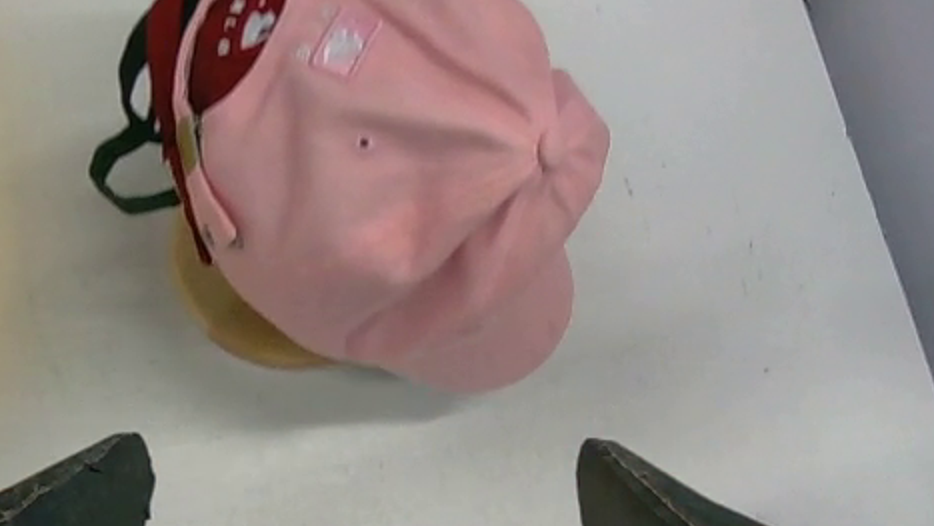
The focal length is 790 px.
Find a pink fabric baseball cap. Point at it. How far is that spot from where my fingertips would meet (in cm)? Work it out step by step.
Where the fingertips would meet: at (360, 456), depth ≈ 14.9 cm
Pink fabric baseball cap: at (397, 175), depth ≈ 28.7 cm
Forward = object depth - fingertip depth = 28.7 - 14.9 = 13.8 cm
Right of the fingertips ≈ 0.8 cm
Down from the fingertips ≈ -8.7 cm
Straight-line distance = √(forward² + right² + down²) = √(13.8² + 0.8² + (-8.7)²) = 16.3 cm
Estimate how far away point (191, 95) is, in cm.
29.9
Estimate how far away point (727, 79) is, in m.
0.707
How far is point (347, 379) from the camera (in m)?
0.522
